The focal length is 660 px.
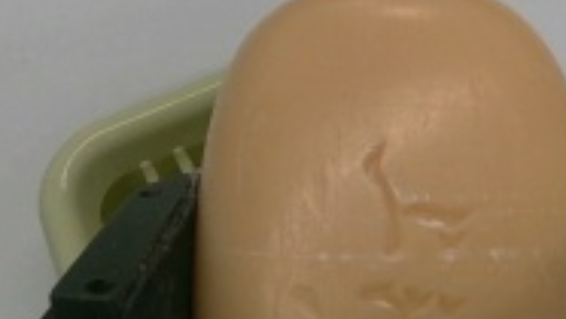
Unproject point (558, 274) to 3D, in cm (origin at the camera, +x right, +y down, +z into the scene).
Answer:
(3.2, 1.3, 7.4)

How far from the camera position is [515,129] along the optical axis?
8.0cm

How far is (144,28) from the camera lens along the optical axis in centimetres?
20.8

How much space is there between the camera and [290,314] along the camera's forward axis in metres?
0.074

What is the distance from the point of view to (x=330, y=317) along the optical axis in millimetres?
73

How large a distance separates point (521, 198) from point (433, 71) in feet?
0.063

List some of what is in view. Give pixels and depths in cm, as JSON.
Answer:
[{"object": "pale green soap dish", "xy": [120, 162], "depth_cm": 16.1}, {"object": "peach soap bar", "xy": [409, 274], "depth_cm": 7.3}]

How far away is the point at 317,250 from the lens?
0.246ft

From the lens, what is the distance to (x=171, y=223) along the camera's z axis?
85 mm

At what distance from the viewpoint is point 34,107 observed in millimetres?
199

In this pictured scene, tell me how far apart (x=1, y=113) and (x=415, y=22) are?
0.150 m

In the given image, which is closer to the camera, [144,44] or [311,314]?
[311,314]

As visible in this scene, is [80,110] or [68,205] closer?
[68,205]

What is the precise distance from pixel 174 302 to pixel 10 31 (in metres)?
0.160

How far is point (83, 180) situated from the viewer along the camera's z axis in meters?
0.155

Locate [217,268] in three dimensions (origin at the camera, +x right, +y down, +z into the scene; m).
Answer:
(-0.008, 0.013, 0.080)

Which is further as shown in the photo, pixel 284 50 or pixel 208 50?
pixel 208 50
